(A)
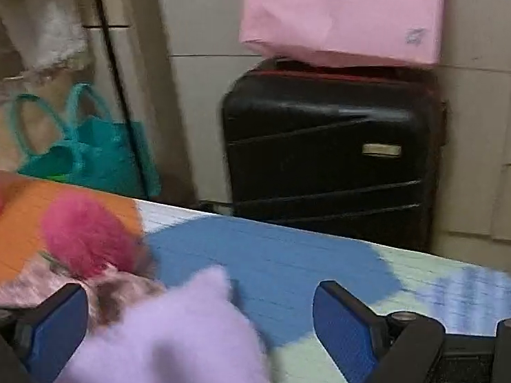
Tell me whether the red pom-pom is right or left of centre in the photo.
Left
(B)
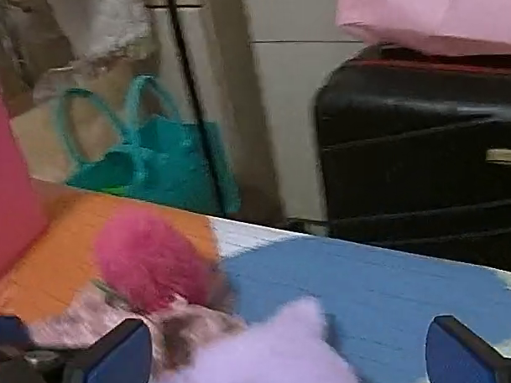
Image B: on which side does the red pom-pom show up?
Left
